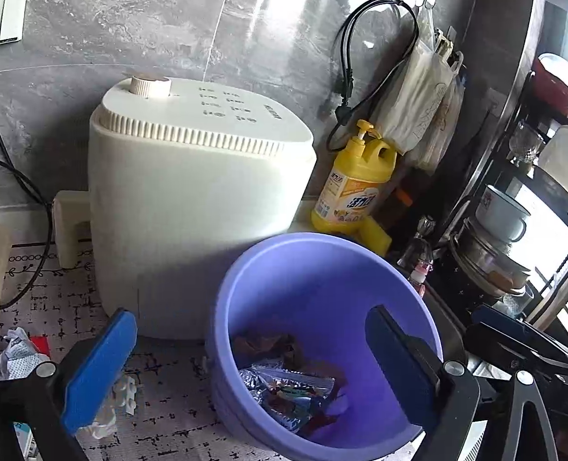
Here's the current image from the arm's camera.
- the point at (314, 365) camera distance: 31.2 centimetres
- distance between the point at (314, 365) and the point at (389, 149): 44.0 centimetres
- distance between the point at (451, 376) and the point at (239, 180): 17.5 centimetres
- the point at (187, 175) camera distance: 18.3 centimetres
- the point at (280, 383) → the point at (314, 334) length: 10.0 centimetres
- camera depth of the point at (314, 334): 33.1 centimetres
